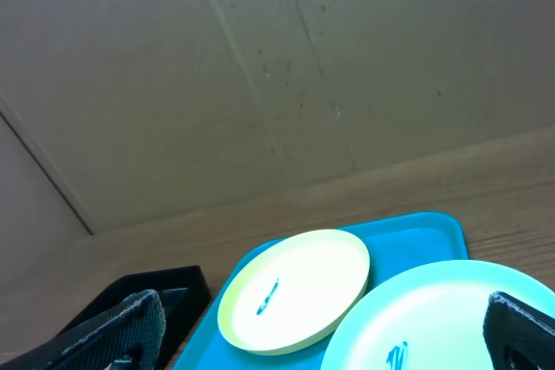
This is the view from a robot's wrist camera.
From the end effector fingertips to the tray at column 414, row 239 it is 322 millimeters.
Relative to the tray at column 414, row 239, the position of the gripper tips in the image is lower.
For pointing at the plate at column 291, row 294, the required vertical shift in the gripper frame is down.
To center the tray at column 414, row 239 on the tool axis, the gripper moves 106 millimeters to the right and 151 millimeters down.
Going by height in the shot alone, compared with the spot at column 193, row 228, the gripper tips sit lower.
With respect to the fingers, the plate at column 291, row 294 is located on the left.
